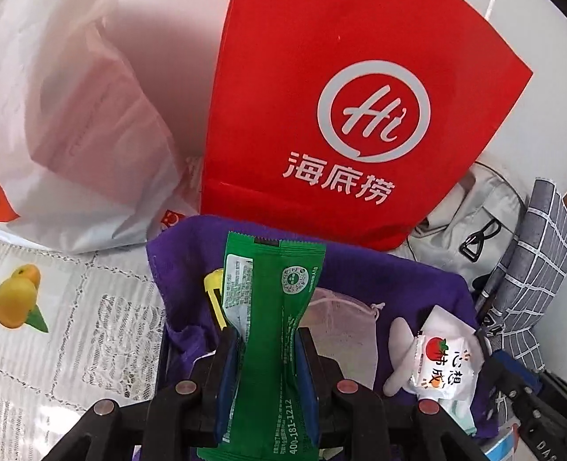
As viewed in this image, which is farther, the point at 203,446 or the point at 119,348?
the point at 119,348

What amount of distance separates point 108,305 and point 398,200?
269 mm

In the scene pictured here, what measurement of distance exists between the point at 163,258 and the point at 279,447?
147 millimetres

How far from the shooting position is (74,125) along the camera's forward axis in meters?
0.107

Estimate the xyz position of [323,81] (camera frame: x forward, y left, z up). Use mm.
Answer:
(158, -27, 98)

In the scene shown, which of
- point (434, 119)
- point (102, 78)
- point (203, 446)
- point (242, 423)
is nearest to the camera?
point (203, 446)

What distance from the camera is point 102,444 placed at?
3.9 cm

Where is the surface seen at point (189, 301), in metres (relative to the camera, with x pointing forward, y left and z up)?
(0.182, 0.068, -0.050)

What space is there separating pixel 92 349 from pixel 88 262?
8.0 centimetres

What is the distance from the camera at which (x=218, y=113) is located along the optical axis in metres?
0.180

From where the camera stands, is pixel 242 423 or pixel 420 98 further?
pixel 420 98

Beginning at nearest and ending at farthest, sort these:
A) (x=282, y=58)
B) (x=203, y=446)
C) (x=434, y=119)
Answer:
1. (x=203, y=446)
2. (x=282, y=58)
3. (x=434, y=119)

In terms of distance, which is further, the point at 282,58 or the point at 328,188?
the point at 328,188

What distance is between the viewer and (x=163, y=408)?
0.186 feet

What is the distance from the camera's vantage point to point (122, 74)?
0.425 ft

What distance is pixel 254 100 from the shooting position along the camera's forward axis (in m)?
0.172

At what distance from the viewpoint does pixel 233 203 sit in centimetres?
24.8

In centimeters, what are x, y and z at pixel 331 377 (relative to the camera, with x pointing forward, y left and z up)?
(7.9, -1.7, -4.7)

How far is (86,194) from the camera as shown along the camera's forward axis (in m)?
0.141

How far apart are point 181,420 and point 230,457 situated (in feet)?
0.163

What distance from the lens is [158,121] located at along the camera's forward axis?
18.6 centimetres

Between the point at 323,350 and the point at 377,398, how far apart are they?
3.75 inches

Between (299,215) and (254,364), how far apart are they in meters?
0.168
